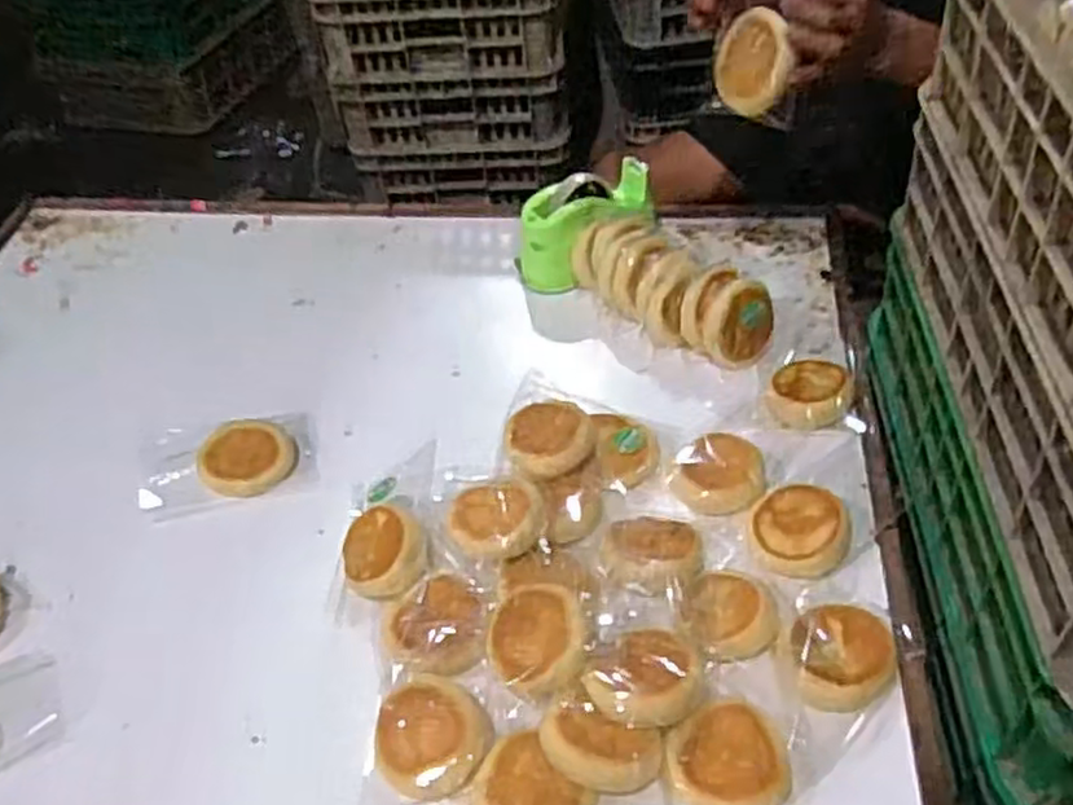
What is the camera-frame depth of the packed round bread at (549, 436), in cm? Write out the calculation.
Edge pixels: (503, 440), (595, 440)
Actual span parallel to the image plane ≈ 9.7 cm
Span in pixels = 595 - 503 = 92 px
Focal length ≈ 880 px
Depth = focal length × actual span / span in pixels = 880 × 9.7 / 92 = 92.8 cm
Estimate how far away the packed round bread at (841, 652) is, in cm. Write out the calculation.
Edge pixels: (787, 658), (896, 658)
Actual span parallel to the image plane ≈ 9.4 cm
Span in pixels = 896 - 787 = 109 px
Depth = focal length × actual span / span in pixels = 880 × 9.4 / 109 = 75.9 cm
